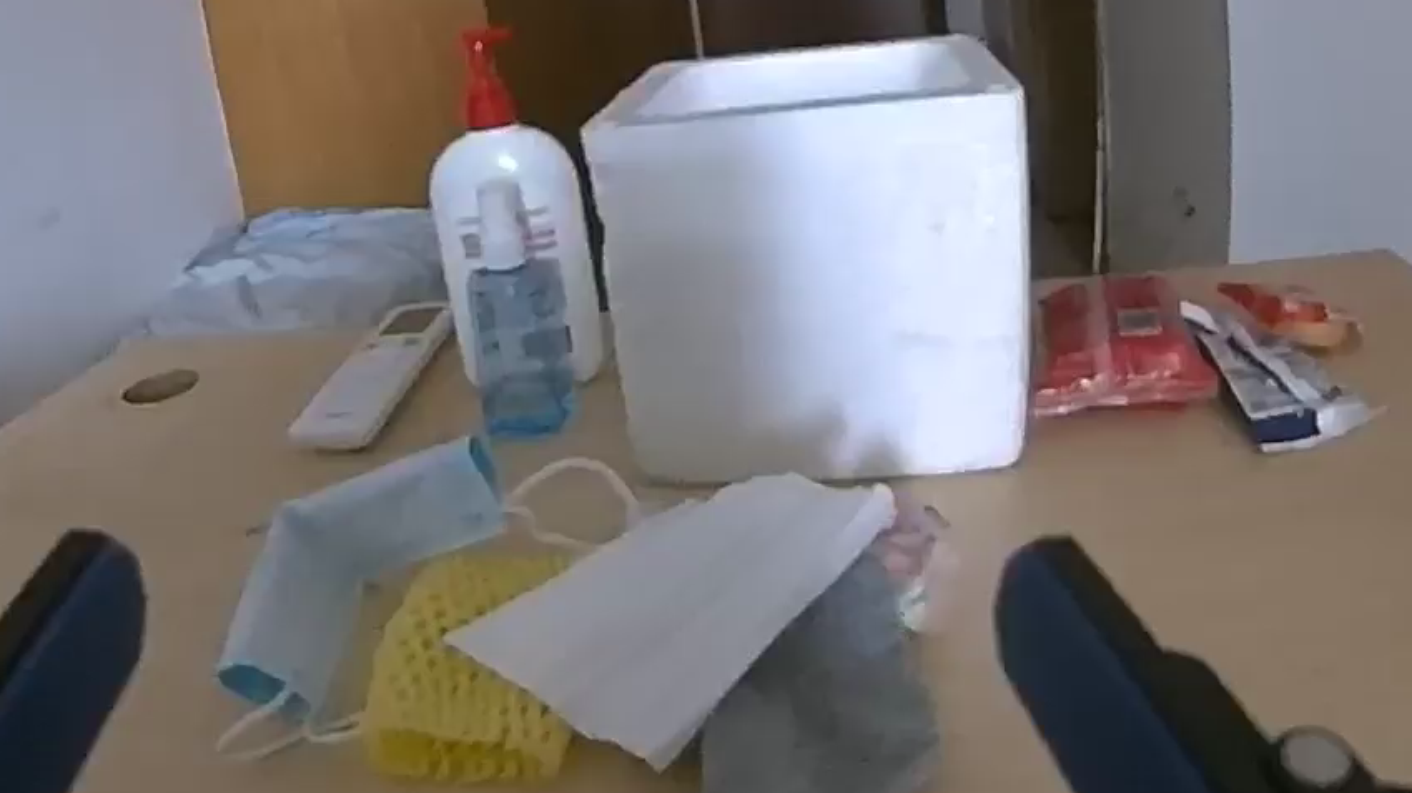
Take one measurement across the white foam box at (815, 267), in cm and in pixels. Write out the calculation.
Physical size ≈ 17.0 cm
Edges: (606, 288), (1028, 247)
Apparent size = sqrt((1028 - 606)^2 + (288 - 247)^2) = 424 px
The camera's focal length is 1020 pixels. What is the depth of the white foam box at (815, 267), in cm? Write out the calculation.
Distance from the camera = focal length * physical size / apparent size = 1020 * 17.0 / 424 = 40.9 cm
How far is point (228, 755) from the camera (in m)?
0.302
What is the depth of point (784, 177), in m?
0.382
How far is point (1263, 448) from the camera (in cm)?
35.6
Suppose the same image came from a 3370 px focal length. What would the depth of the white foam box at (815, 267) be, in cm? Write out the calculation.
Distance from the camera = focal length * physical size / apparent size = 3370 * 17.0 / 424 = 135.1 cm
